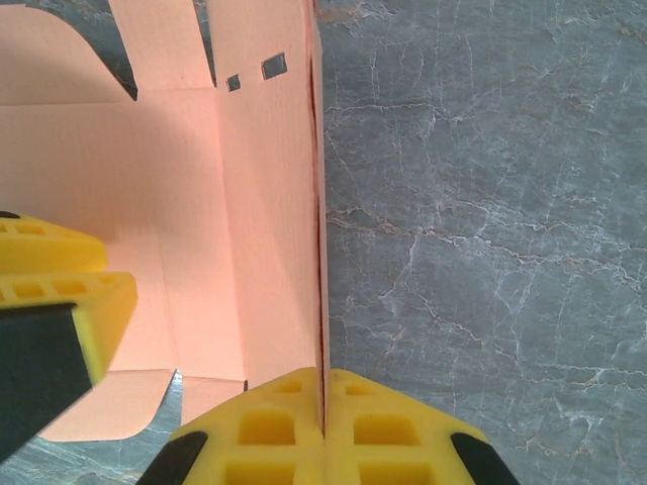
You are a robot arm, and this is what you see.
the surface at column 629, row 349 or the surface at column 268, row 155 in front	The surface at column 268, row 155
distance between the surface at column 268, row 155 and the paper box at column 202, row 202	0.041 metres
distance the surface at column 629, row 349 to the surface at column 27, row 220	0.320 metres
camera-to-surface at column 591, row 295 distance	0.223 metres
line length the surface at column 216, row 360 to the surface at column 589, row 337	0.213 metres
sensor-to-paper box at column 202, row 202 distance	0.196 metres
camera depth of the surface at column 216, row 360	0.215 metres
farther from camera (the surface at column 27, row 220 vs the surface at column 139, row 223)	The surface at column 139, row 223
